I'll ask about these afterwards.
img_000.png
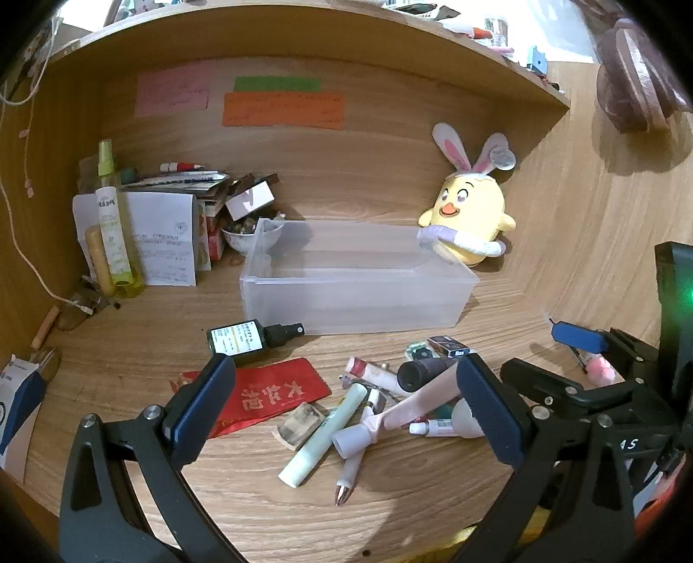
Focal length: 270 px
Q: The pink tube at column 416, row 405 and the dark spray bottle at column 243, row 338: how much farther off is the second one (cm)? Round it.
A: 3cm.
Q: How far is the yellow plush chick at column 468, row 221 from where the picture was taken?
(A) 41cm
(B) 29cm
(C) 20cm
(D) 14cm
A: A
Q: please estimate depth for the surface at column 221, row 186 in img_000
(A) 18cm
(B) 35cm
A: B
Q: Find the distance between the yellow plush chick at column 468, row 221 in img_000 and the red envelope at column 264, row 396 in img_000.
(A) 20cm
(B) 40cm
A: B
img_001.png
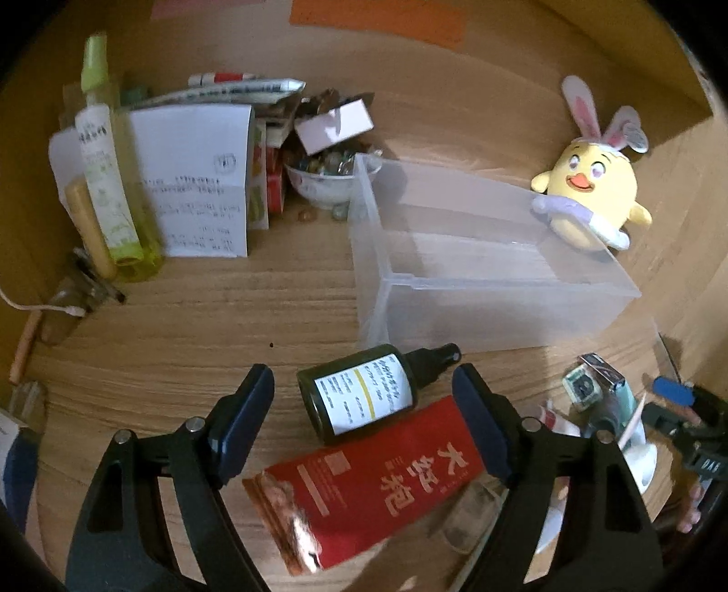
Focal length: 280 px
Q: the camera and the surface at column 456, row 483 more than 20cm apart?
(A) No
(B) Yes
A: A
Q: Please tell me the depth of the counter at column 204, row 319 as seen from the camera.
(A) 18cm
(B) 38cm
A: A
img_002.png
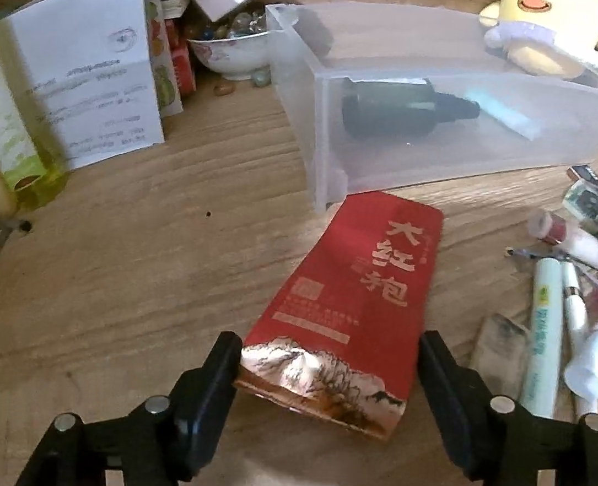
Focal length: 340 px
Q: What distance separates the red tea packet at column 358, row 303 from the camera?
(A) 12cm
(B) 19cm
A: A
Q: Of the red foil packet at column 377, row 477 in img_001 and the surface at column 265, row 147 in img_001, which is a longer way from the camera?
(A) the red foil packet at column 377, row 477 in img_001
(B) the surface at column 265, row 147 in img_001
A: B
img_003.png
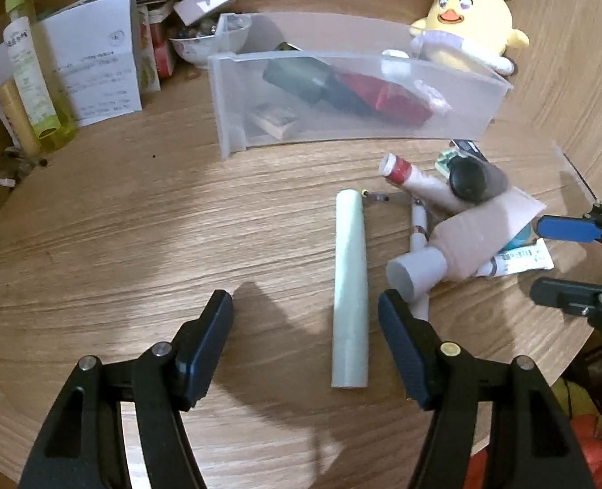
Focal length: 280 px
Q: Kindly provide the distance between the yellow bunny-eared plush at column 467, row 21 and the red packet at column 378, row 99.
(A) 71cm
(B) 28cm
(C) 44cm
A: B
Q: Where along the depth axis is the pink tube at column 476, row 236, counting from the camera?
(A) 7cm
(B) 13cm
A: B
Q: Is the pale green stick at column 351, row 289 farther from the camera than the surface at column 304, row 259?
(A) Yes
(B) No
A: B
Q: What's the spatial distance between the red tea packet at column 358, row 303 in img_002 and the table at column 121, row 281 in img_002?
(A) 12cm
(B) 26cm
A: A
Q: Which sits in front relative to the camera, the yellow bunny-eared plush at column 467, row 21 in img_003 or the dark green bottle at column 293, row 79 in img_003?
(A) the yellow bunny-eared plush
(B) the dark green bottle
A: B
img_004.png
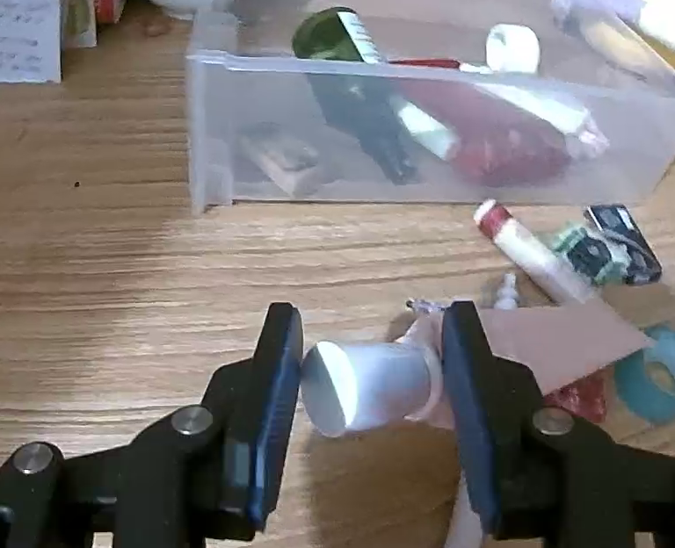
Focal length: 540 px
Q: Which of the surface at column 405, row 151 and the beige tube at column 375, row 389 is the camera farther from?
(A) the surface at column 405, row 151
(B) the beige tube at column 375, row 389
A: A
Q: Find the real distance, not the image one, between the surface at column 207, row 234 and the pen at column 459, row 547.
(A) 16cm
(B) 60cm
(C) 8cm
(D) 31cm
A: A
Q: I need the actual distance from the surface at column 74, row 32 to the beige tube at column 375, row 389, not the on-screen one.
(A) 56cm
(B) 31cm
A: B
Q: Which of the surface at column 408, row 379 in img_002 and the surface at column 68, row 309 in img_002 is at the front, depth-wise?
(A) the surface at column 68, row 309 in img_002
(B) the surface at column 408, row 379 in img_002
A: B
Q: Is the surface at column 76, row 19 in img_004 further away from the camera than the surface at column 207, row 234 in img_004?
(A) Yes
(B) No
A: A
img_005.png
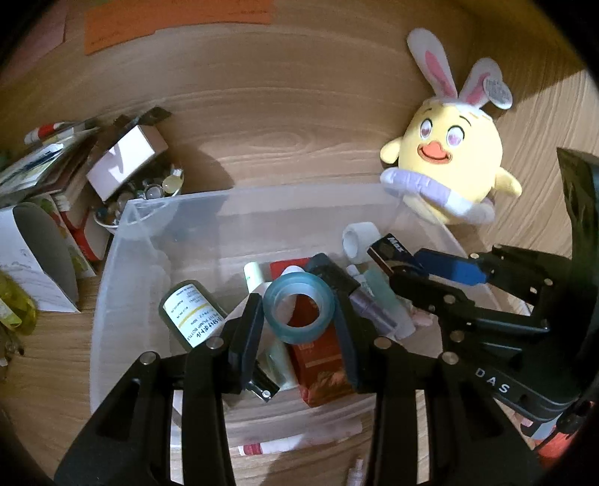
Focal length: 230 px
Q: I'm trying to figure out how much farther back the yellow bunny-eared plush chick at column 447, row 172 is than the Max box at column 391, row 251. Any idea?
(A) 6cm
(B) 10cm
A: A
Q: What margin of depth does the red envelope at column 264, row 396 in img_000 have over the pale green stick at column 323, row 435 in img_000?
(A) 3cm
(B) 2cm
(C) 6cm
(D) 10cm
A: A
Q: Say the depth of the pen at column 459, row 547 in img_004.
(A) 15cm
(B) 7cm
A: A
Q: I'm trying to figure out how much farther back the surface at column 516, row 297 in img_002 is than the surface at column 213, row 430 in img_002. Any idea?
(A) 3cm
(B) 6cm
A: B
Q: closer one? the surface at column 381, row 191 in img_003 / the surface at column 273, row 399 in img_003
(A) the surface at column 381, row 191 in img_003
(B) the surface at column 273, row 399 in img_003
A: B
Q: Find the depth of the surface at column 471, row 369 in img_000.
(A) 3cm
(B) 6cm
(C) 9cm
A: C
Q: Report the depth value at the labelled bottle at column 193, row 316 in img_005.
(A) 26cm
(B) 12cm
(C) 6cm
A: B
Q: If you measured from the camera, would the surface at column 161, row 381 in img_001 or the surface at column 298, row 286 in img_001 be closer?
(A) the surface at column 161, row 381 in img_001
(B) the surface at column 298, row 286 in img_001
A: A
